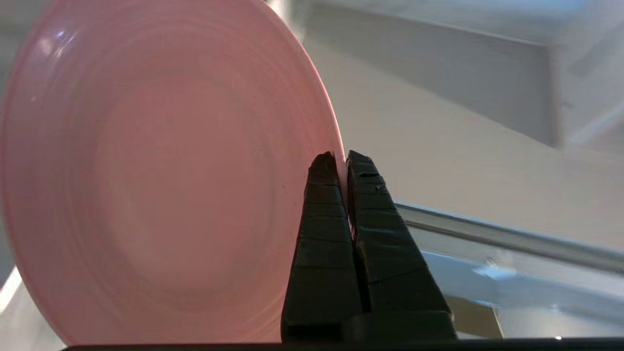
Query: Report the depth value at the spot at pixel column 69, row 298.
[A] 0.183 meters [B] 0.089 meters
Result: A
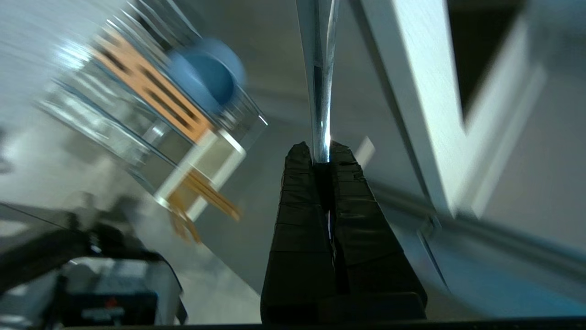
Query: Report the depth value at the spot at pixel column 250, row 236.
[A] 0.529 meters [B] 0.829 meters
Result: A
